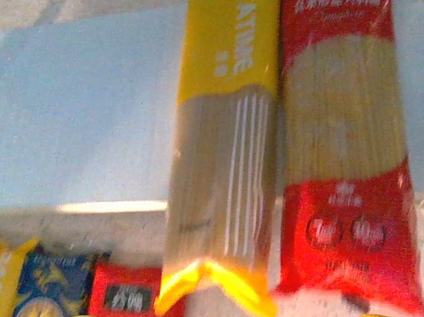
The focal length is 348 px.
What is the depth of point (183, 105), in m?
0.26
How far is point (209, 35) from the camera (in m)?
0.27
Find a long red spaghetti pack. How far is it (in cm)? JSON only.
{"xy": [344, 139], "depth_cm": 21.8}
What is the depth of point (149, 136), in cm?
28.3
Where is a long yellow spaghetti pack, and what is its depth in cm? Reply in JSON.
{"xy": [225, 122], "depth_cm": 23.6}
